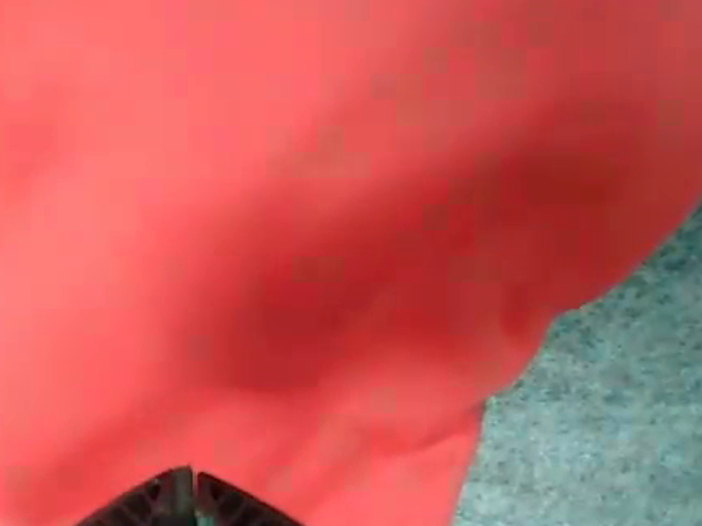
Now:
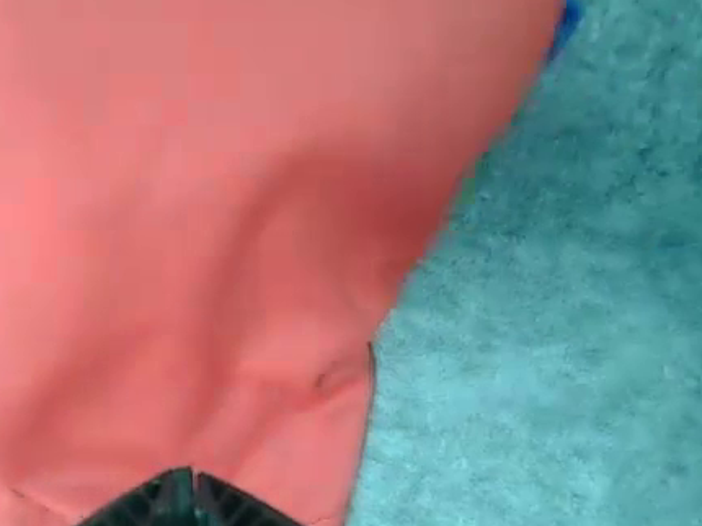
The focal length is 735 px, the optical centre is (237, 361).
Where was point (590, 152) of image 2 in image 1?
out of view
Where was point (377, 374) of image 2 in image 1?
[484, 419]
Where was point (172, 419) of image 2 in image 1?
[242, 466]
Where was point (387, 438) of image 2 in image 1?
[482, 493]
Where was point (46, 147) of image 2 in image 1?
[157, 121]
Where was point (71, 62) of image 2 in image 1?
out of view
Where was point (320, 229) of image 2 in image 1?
[490, 259]
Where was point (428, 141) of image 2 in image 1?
[662, 160]
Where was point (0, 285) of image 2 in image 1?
[55, 298]
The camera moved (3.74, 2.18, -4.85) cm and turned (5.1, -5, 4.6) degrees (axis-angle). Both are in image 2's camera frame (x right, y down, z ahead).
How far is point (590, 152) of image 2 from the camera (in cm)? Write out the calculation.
Same point in image 1: out of view, so can't triangulate
Depth ≈ 21.1 cm
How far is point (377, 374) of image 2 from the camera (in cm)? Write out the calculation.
Same point in image 1: (484, 419)
Lens distortion: small
With the camera's turn undone = (484, 419) rotated by (-5.1, 5, -4.6) degrees = (567, 465)
Parallax in x = 567 − 377 = 190 px
Pixels from centre = 567 − 237 = 330 px
Depth = (focal length × move right − pixels from centre × move ahead) ÷ parallax = (735 × 3.74 − 330 × (-4.85)) ÷ 190 = (2748.9 − (-1600.5)) ÷ 190 = 4349.4 ÷ 190 = 22.9 cm
